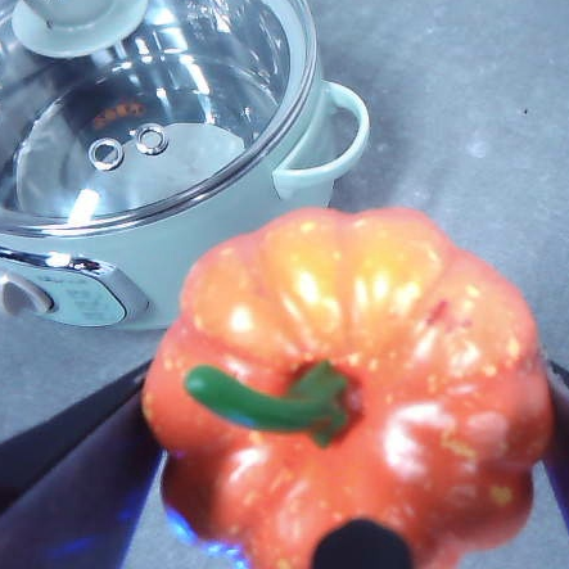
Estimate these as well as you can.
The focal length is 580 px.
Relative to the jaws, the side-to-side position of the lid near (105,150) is 12 centimeters left.
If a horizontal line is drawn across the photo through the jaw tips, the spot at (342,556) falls below it.
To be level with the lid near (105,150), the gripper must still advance 17 centimeters.
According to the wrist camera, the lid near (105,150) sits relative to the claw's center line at 2 centimeters up.
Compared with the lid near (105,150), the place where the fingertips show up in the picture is lower.
